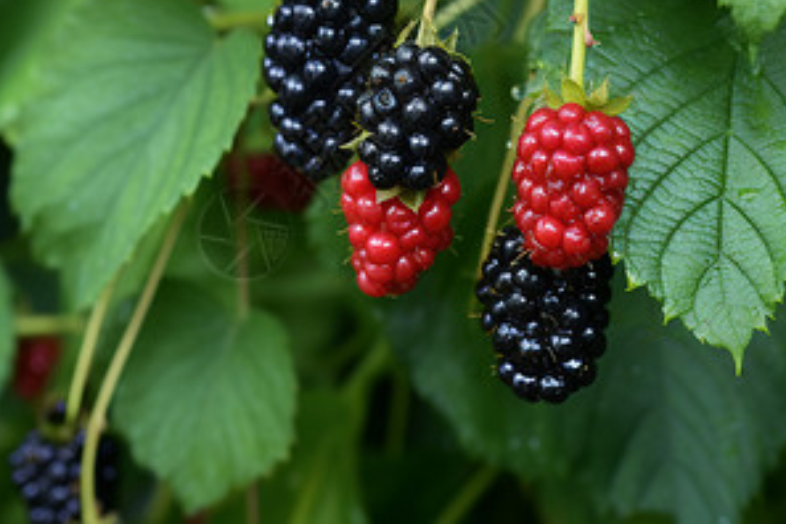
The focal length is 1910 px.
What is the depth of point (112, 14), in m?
0.323
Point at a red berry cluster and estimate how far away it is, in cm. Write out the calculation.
Location: (570, 183)
Opposite edges: (559, 268), (580, 107)
Size in the image = √((580 − 559)² + (268 − 107)²) = 162 px
Real size ≈ 2.0 cm
Distance = focal length × real size / size in the image = 1910 × 2.0 / 162 = 23.6 cm
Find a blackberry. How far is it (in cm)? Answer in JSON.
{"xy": [324, 59], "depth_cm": 25.3}
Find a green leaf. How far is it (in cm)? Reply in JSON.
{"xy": [734, 104], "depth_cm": 25.0}
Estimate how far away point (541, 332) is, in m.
0.246
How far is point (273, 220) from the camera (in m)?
0.331
